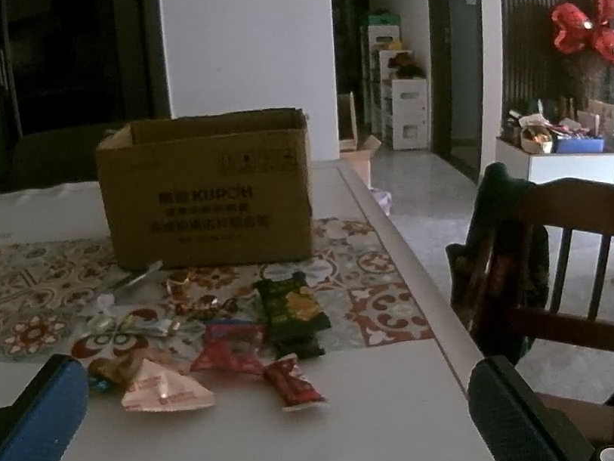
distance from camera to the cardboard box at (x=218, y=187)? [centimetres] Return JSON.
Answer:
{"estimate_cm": 49.0}
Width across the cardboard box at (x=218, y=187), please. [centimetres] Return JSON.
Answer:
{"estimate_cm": 22.8}
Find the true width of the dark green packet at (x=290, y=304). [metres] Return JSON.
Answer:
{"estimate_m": 0.047}
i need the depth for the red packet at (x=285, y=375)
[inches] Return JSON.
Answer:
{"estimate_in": 12.9}
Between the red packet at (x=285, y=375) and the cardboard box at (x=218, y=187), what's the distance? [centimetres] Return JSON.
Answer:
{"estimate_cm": 23.1}
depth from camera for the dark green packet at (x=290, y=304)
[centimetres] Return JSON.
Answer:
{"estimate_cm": 41.0}
